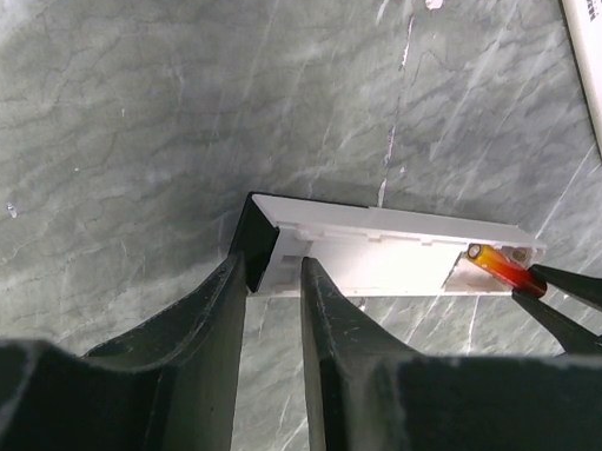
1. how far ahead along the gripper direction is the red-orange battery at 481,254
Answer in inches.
1.1 inches
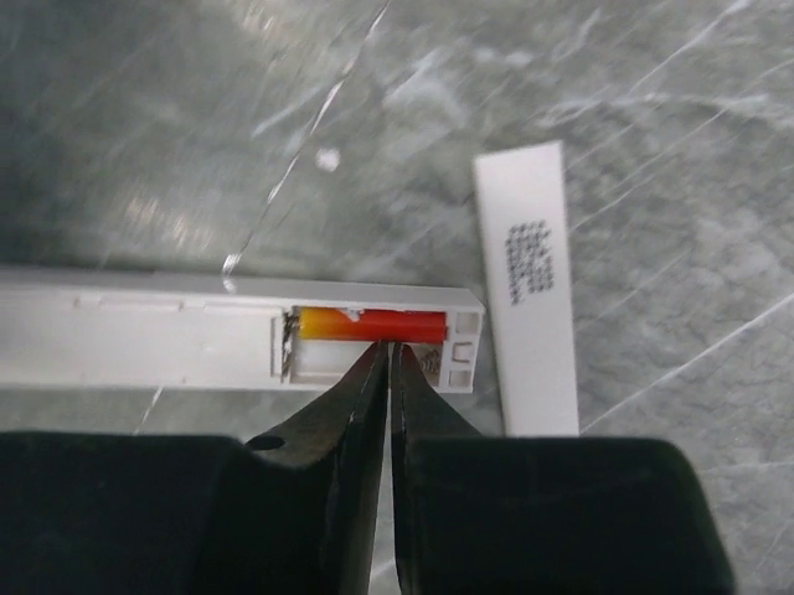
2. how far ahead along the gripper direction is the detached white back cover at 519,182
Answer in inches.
1.7 inches
